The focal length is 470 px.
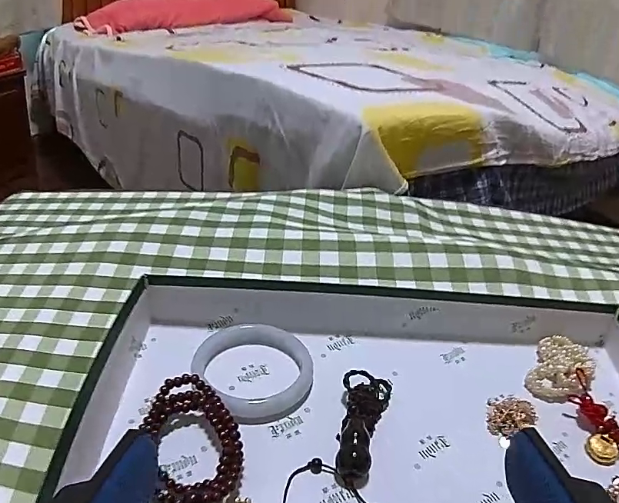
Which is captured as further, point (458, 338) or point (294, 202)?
point (294, 202)

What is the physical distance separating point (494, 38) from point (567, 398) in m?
1.806

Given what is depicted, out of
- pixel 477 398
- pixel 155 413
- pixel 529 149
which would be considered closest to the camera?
pixel 155 413

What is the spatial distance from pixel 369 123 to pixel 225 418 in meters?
0.392

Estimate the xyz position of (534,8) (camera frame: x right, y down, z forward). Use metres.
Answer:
(0.846, -0.972, 1.519)

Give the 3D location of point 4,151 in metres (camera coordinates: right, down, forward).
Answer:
(-1.287, -0.458, 1.677)

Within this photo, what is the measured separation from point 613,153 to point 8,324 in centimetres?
129.5

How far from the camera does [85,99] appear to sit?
1305mm

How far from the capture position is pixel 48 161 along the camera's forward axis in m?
1.906

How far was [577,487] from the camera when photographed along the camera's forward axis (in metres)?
0.076

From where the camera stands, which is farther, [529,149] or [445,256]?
[529,149]

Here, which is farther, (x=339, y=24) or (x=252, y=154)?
(x=339, y=24)

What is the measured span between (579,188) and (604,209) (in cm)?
76.4

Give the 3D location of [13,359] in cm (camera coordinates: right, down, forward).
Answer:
(-19.1, 6.3, 25.5)

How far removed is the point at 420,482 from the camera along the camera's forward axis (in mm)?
203

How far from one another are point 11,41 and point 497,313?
2.124m

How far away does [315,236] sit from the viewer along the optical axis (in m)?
0.389

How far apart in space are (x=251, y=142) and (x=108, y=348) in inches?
19.24

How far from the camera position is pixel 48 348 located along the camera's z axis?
268 millimetres

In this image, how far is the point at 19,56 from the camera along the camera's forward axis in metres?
1.600

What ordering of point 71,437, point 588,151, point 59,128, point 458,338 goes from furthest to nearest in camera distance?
point 59,128 > point 588,151 > point 458,338 > point 71,437

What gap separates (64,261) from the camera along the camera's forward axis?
0.350m

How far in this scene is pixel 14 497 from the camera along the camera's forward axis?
176mm
